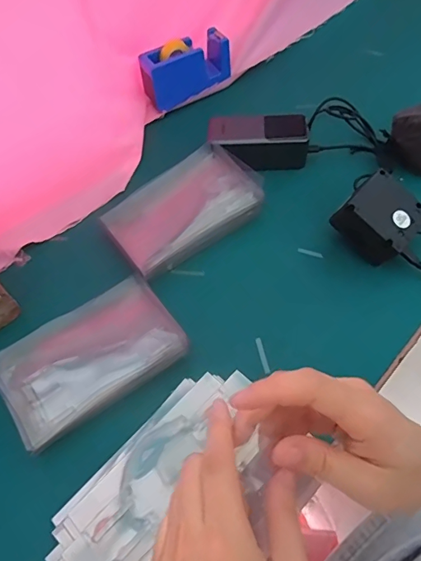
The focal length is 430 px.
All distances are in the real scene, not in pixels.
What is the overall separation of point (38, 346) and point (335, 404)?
0.318 meters

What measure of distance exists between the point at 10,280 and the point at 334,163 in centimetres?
44.1

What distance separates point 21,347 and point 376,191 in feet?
1.329

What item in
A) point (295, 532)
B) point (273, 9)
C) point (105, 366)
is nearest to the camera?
point (295, 532)

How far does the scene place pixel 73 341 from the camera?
441mm

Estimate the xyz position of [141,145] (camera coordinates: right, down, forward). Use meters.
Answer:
(-0.094, -0.185, 0.597)

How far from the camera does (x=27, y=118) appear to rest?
0.539 meters

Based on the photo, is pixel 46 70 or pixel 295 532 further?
pixel 46 70

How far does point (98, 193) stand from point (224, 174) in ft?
0.553

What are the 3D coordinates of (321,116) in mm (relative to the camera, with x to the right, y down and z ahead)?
(147, -218, 574)

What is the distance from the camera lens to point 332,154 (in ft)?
1.926

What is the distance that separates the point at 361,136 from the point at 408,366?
0.658 metres

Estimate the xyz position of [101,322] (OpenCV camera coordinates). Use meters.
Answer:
(-0.114, 0.043, 0.450)

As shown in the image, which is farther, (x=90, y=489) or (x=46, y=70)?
(x=46, y=70)

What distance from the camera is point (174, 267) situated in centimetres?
51.1

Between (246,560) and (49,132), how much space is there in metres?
0.523

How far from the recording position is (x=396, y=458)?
0.229 metres

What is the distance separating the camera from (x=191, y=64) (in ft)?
2.073

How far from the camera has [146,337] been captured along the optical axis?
17.30 inches

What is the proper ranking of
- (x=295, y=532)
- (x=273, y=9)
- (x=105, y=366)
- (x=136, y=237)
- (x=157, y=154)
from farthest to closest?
(x=273, y=9), (x=157, y=154), (x=136, y=237), (x=105, y=366), (x=295, y=532)

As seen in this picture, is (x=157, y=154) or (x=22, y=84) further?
(x=157, y=154)

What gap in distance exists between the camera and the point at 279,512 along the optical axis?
0.230 m

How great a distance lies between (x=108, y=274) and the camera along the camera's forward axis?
528mm
